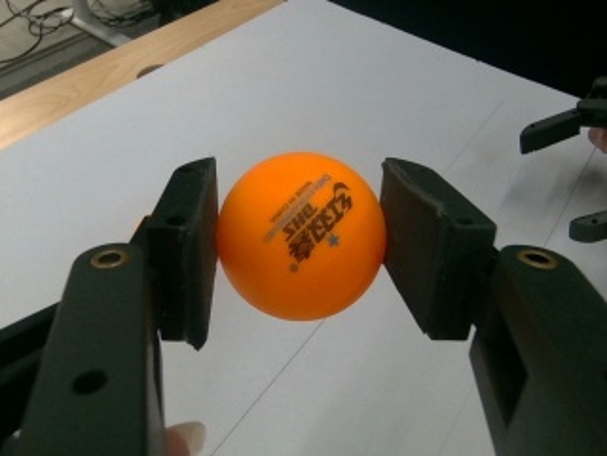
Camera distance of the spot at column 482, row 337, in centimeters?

8 cm

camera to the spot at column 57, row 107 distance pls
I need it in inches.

16 in

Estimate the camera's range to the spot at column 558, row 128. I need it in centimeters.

33 cm

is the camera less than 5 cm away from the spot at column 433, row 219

No

